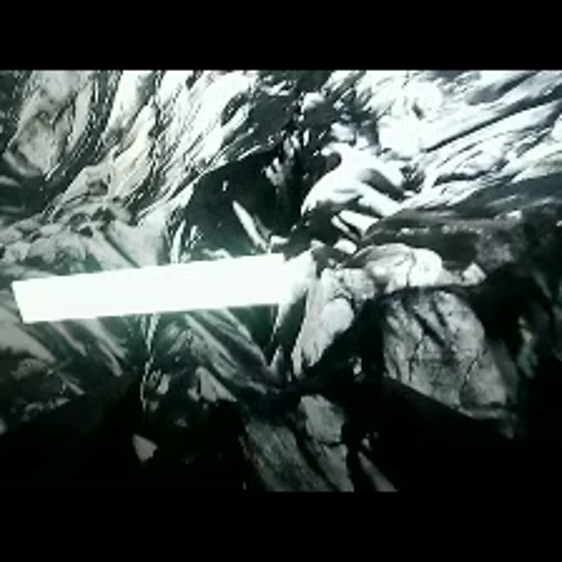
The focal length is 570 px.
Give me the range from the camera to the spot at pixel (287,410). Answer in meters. 0.353 meters
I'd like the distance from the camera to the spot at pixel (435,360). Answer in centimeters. 32.0 centimeters
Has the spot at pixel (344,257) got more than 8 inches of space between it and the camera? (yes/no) Yes
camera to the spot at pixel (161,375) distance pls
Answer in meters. 0.369 meters
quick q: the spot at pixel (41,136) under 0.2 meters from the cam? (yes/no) No
